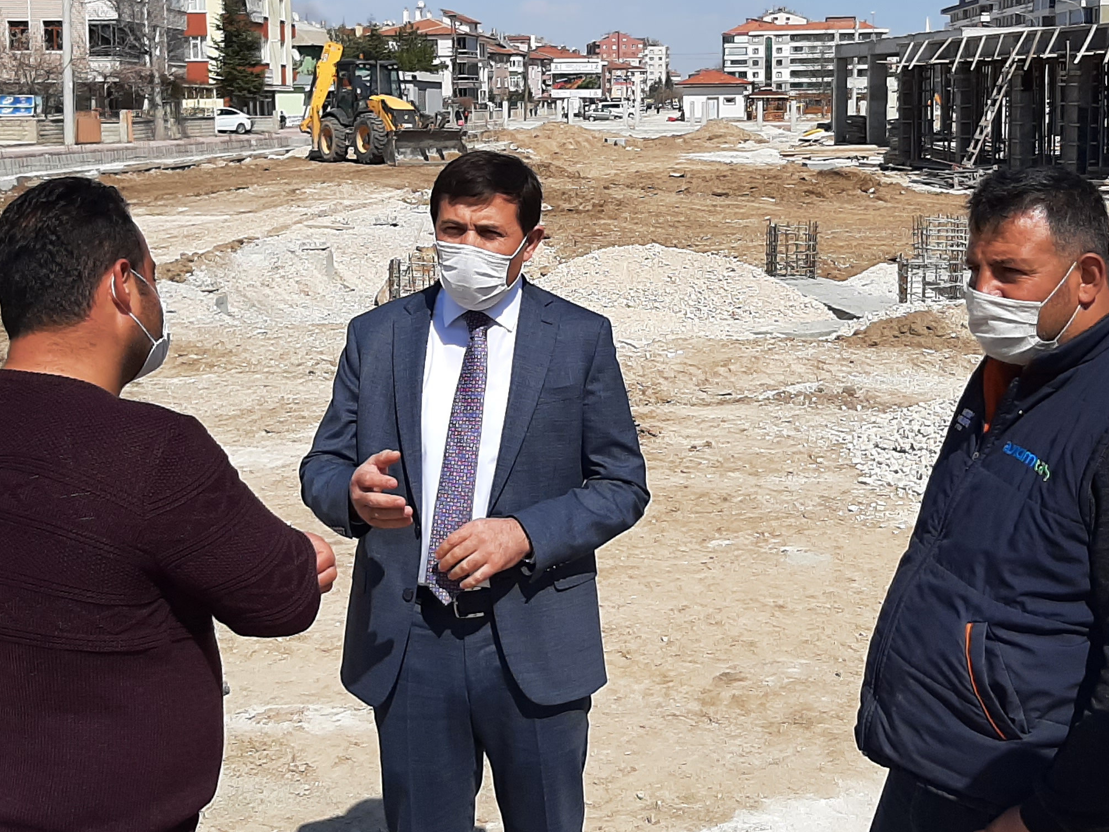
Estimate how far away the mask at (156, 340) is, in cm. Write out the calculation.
Opposite edges: (134, 270), (139, 379)
True span ≈ 13.6 cm
Span in pixels = √((139 − 134)² + (379 − 270)²) = 109 px
Focal length ≈ 1680 px
Depth = focal length × true span ÷ span in pixels = 1680 × 13.6 ÷ 109 = 209.6 cm
